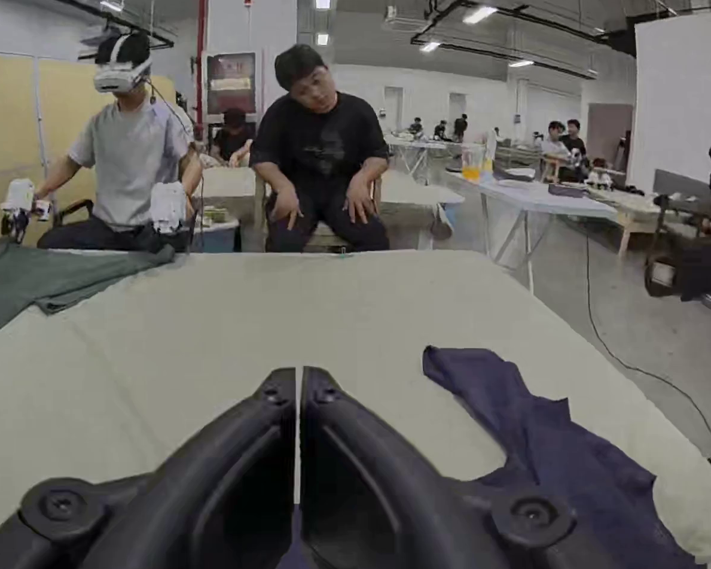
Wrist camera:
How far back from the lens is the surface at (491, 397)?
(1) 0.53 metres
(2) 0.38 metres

1

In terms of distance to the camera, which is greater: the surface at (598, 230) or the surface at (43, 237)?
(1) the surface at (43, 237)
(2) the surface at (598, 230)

2

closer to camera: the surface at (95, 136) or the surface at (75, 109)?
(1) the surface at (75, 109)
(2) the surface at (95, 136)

2

